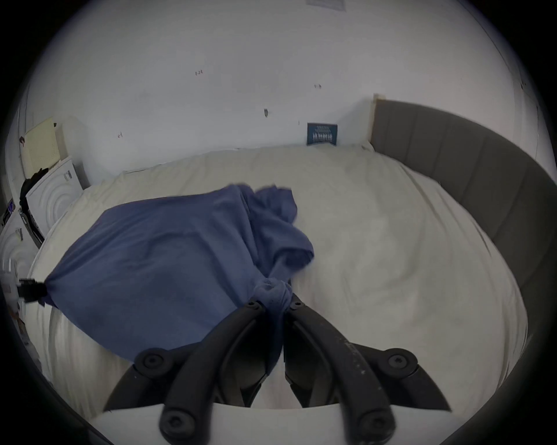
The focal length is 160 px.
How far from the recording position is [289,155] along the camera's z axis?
24.66 inches

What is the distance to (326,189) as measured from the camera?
390 mm

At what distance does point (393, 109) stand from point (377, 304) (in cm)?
81.2

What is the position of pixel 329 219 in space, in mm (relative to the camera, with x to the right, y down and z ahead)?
(98, -7, 305)

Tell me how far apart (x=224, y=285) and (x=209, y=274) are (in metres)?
0.030

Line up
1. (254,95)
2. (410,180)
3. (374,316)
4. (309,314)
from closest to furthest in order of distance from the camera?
(309,314), (374,316), (410,180), (254,95)

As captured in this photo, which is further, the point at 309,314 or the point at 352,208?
the point at 352,208

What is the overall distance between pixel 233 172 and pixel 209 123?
497 mm

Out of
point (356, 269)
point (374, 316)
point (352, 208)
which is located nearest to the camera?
point (374, 316)

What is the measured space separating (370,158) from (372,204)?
385 millimetres

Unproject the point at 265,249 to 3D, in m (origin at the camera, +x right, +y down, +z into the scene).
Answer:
(-0.019, 0.037, 0.231)

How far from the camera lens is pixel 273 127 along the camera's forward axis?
31.30 inches

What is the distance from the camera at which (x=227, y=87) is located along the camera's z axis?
631mm

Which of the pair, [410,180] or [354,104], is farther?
[354,104]

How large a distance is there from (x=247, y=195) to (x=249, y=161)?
344mm

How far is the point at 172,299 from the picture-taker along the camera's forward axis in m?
0.181

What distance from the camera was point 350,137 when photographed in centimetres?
84.6

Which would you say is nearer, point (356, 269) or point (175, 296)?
point (175, 296)

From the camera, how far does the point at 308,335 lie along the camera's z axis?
0.063 metres

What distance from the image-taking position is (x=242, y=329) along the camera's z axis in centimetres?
6.7

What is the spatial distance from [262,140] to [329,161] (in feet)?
1.492

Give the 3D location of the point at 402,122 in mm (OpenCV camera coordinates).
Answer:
(524, -428, 479)

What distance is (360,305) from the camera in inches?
7.09
